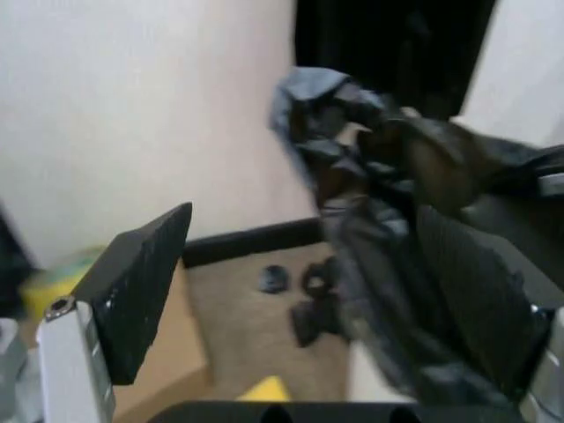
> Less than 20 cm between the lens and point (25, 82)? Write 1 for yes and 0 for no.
0
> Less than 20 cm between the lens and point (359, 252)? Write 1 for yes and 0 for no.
0
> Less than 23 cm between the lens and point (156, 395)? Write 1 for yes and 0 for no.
0
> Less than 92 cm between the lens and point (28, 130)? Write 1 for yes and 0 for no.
1
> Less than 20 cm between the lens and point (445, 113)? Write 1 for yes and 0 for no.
0
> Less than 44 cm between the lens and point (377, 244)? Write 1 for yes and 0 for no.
1
